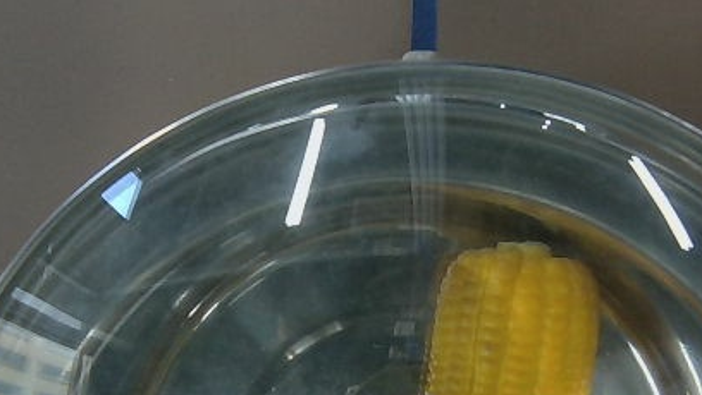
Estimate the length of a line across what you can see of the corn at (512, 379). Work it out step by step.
Actual size ≈ 4.9 cm
Edge pixels: (427, 368), (589, 389)
Size in the image = √((589 - 427)² + (389 - 368)²) = 163 px
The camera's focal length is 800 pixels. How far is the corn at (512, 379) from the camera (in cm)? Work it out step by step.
Distance = focal length · actual size / size in the image = 800 · 4.9 / 163 = 24.0 cm
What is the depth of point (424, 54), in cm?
30.5
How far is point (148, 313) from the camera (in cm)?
21.7
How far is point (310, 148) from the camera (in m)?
0.198
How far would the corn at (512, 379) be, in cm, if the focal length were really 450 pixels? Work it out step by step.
Distance = focal length · actual size / size in the image = 450 · 4.9 / 163 = 13.5 cm
